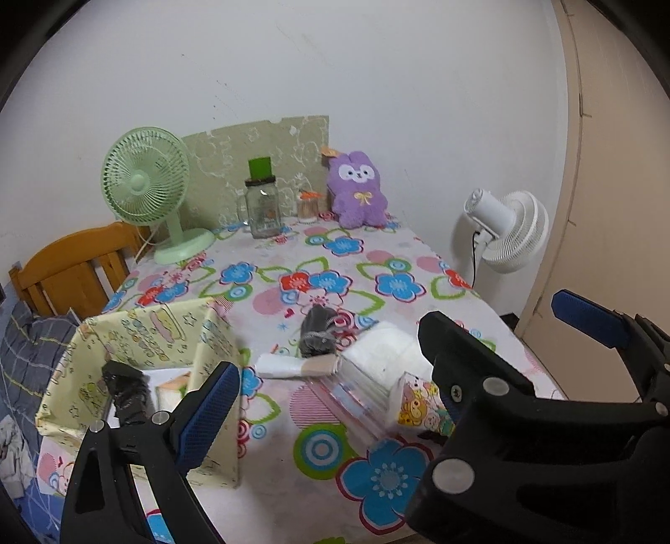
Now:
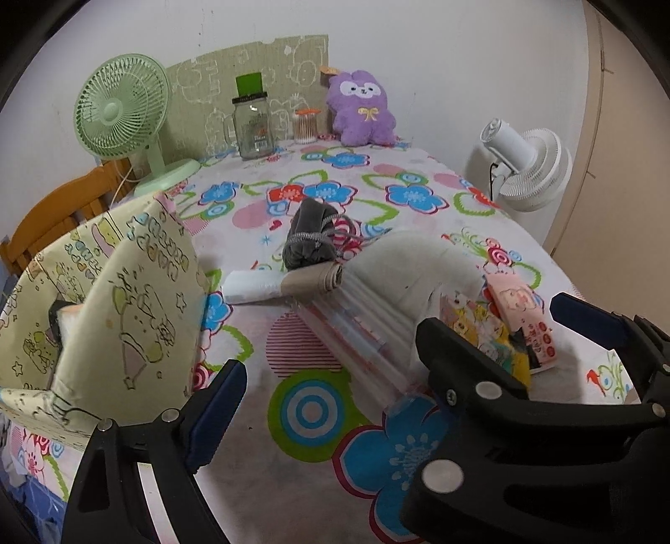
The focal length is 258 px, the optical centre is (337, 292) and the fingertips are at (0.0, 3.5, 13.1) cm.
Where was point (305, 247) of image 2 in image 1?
[315, 342]
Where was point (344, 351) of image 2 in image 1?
[341, 412]
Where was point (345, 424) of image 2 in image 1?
[343, 457]
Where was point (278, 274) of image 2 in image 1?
[298, 361]
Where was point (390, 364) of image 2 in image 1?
[371, 421]
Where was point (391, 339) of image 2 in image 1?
[372, 405]
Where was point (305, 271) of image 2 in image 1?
[317, 360]
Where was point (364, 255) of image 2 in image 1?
[356, 346]
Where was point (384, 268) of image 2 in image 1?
[369, 355]
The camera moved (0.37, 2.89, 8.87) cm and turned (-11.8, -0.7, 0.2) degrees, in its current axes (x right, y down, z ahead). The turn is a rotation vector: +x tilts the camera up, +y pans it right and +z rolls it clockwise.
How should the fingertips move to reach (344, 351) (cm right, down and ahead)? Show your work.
Match in image 1: (341, 412)
Lens distortion: small
Corrected for the turn = (341, 412) rotated by (11.8, 0.7, -0.2) degrees = (344, 352)
Parallax in y = 352 − 351 = 1 px, too small to triangulate
Depth by eye ≈ 14.8 cm
Right of the camera = (x − centre x) × depth ÷ focal length = (344 − 337) × 14.8 ÷ 258 = 0.4 cm
Down from the camera = (y − centre y) × depth ÷ focal length = (351 − 292) × 14.8 ÷ 258 = 3.4 cm
Offset = (right, down, depth) − fingertips = (0.4, 3.4, 14.8) − (0.0, 3.5, 13.1) = (0.4, -0.1, 1.7) cm
If I closed now, would that point be between the fingertips? no
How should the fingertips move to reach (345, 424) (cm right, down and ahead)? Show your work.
Match in image 1: (343, 457)
Lens distortion: too large to triangulate
Depth by eye ≈ 12.9 cm
Right of the camera ≈ 0.4 cm
Down from the camera ≈ 7.3 cm
Offset = (right, down, depth) − fingertips = (0.4, 7.3, 12.9) − (0.0, 3.5, 13.1) = (0.4, 3.8, -0.2) cm
If I closed now, would that point be between the fingertips? no
